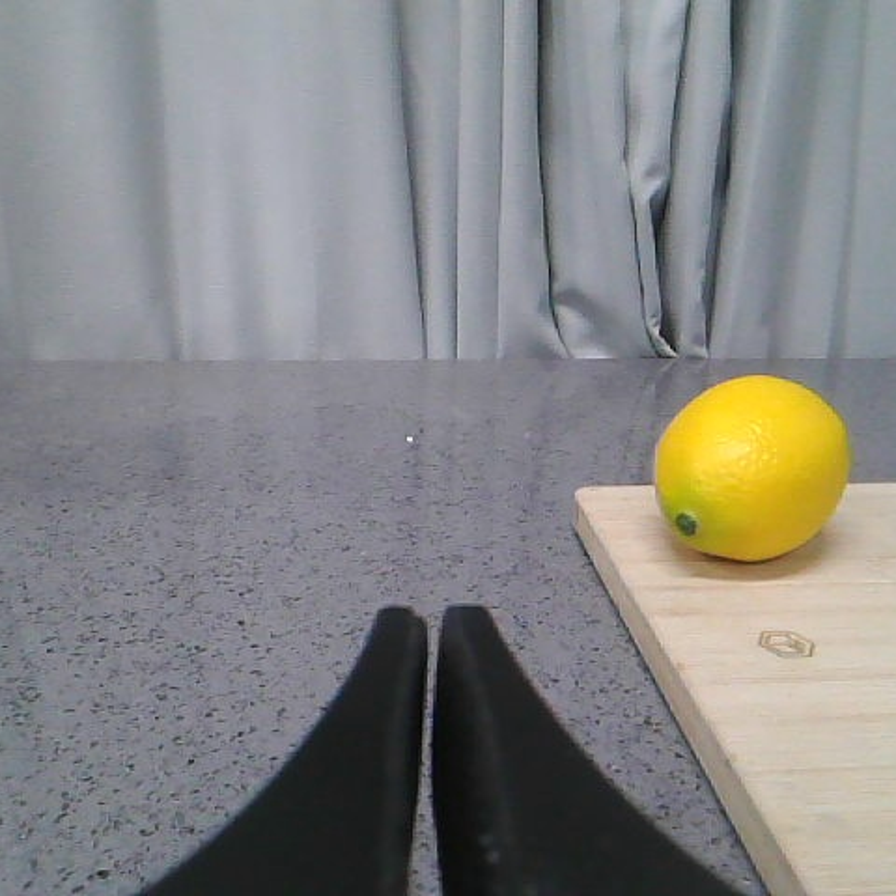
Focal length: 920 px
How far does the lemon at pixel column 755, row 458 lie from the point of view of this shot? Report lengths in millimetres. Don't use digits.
Three hundred twenty-nine millimetres
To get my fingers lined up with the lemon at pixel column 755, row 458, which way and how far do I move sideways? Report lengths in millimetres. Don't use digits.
One hundred seventeen millimetres to the right
